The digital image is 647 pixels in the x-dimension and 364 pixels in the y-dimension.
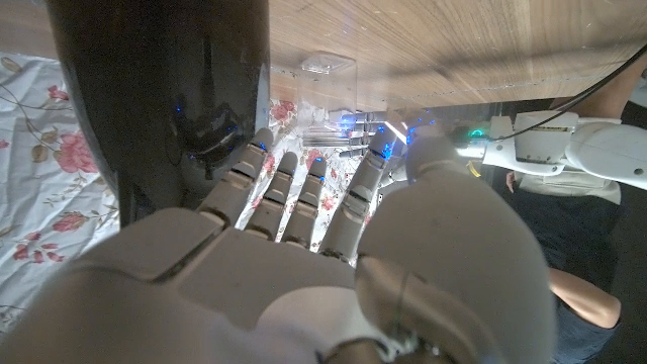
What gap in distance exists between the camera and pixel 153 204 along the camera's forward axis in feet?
0.563

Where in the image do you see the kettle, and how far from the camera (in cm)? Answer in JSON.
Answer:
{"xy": [152, 91], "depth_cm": 15.4}

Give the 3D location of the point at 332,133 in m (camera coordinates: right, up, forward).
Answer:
(0.007, 0.084, 0.363)

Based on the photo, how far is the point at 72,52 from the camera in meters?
0.146

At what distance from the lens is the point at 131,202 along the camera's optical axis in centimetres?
16.5

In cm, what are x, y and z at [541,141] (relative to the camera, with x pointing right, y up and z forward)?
(30.5, 6.4, 32.0)

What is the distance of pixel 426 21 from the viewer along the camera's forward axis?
239mm

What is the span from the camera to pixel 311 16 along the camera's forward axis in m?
0.234

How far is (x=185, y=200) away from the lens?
0.188 m

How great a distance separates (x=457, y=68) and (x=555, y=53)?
0.392 ft

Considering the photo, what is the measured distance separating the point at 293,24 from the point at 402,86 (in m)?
0.335

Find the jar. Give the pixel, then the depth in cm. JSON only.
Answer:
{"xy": [329, 70], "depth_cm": 38.6}

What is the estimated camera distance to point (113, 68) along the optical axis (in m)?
0.146

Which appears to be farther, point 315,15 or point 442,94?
point 442,94

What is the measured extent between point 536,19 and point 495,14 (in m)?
0.048

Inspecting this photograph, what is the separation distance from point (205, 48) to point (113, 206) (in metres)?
0.485

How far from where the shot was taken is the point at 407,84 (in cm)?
49.9

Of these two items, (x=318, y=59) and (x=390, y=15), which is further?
(x=318, y=59)

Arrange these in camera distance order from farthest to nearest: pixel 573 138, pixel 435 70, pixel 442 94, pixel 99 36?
pixel 442 94
pixel 435 70
pixel 573 138
pixel 99 36
